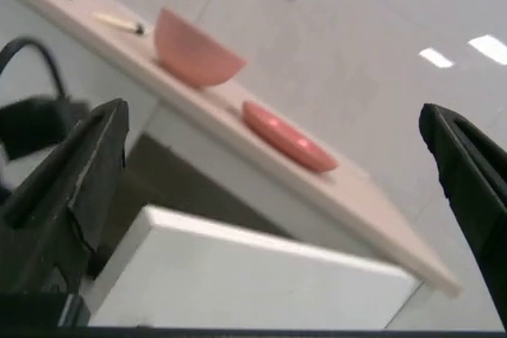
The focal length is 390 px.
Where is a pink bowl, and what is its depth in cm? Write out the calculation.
Position in the image: (198, 60)
Edge pixels: (155, 31), (227, 79)
Size in pixels = sqrt((227 - 155)^2 + (79 - 31)^2) = 87 px
Real size ≈ 12.2 cm
Depth = focal length * real size / size in pixels = 390 * 12.2 / 87 = 54.7 cm
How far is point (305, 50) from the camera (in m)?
1.035
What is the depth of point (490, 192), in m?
0.087
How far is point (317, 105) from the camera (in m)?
1.041
